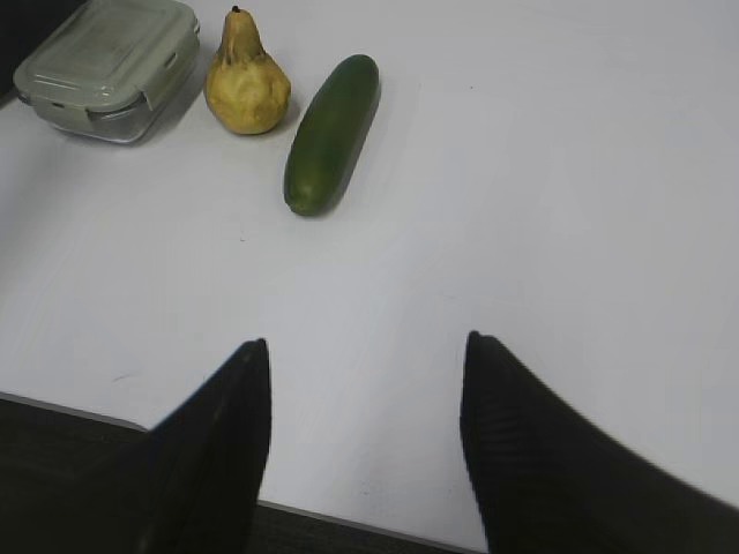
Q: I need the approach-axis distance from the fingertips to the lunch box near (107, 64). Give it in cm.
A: roughly 36.3 centimeters
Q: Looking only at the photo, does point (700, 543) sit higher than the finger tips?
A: no
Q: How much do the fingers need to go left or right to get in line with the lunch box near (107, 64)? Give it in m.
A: 0.190 meters left
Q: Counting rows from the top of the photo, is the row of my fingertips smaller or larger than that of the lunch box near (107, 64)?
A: larger
